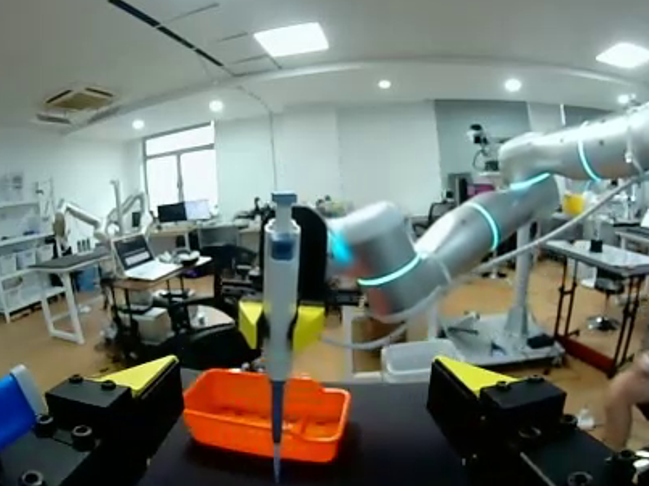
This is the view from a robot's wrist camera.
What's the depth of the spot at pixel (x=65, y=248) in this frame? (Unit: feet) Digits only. 12.9
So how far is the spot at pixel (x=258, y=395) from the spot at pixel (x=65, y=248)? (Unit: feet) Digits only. 16.0
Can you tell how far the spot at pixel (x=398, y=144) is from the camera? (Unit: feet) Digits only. 16.8
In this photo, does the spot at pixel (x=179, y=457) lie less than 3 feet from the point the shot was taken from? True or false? true
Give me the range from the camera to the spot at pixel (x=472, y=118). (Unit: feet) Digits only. 16.1
